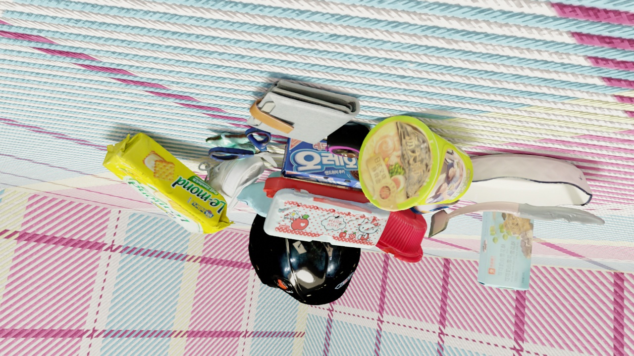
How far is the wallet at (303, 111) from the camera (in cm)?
53.1
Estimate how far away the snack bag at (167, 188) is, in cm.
82.9
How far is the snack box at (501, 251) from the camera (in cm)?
80.1
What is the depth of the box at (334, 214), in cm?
71.9
